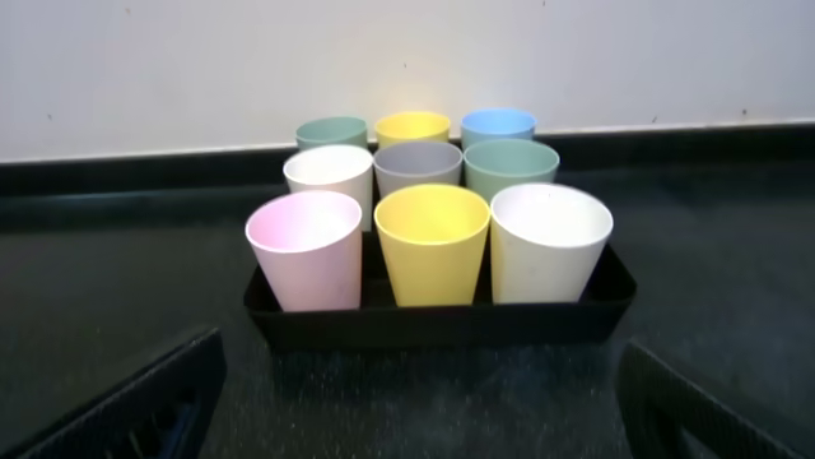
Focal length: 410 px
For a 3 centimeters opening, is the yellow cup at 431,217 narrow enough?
no

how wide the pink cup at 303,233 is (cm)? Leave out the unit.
6.6

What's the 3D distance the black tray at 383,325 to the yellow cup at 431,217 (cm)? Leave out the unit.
8.7

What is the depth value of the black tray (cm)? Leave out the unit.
27.0

